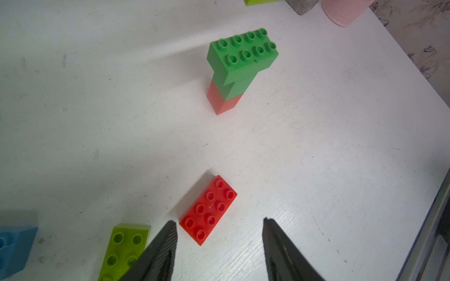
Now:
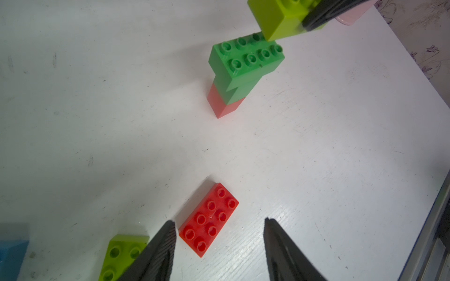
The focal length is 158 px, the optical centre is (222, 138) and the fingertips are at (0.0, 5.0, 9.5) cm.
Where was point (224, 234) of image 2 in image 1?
[223, 225]
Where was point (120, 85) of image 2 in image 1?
[124, 83]
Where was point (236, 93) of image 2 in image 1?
[233, 88]
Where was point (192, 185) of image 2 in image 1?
[192, 177]
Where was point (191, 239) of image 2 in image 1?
[191, 227]
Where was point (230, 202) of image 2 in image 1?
[229, 193]
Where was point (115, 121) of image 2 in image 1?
[119, 117]
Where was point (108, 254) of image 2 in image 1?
[112, 240]
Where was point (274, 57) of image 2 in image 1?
[268, 53]
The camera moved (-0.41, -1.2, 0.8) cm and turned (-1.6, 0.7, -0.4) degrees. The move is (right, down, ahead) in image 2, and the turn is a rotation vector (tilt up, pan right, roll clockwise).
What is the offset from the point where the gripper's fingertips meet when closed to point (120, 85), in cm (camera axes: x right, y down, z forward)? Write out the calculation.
Same point in image 1: (124, 83)
Lens distortion: small
With the camera's turn undone = (124, 83) rotated by (1.6, -0.7, 0.4) degrees = (121, 77)
Parallax in y = 77 − 85 = -8 px, too small to triangulate
Estimated depth ≈ 19.2 cm
Right of the camera ≈ -12.5 cm
Down from the camera ≈ -6.1 cm
From the fingertips = (right, down, depth) − fingertips = (-12.5, -6.1, 19.2) − (0.0, 5.0, 9.5) = (-12.5, -11.1, 9.7) cm
Would closing now pinch that exact spot? no
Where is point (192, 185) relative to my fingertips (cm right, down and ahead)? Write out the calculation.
Same point in image 1: (192, 177)
Lens distortion: small, but non-square pixels can throw off triangulation
Estimated depth ≈ 18.7 cm
Right of the camera ≈ -3.5 cm
Down from the camera ≈ 5.2 cm
From the fingertips = (right, down, depth) − fingertips = (-3.5, 5.2, 18.7) − (0.0, 5.0, 9.5) = (-3.5, 0.2, 9.2) cm
Would closing now pinch that exact spot? no
